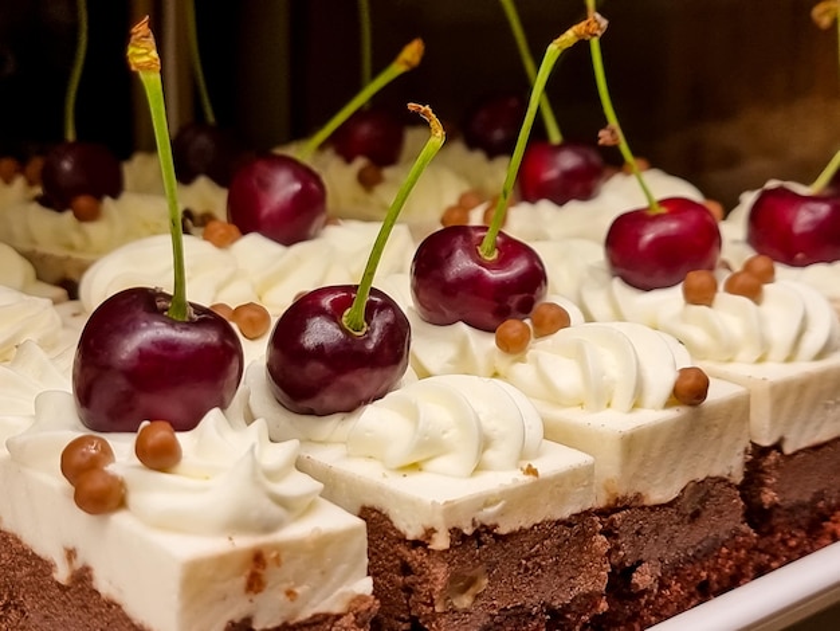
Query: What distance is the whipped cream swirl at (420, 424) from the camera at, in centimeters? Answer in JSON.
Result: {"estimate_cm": 31.0}
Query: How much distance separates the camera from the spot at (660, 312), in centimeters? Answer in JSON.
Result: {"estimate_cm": 37.9}
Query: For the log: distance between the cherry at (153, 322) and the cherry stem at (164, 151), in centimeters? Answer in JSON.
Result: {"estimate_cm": 2.8}
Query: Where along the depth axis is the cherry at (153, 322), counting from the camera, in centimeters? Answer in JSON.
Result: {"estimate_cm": 29.9}
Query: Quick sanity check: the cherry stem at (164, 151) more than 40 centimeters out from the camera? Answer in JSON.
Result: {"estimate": false}
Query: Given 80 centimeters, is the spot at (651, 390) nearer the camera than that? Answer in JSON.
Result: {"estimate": true}
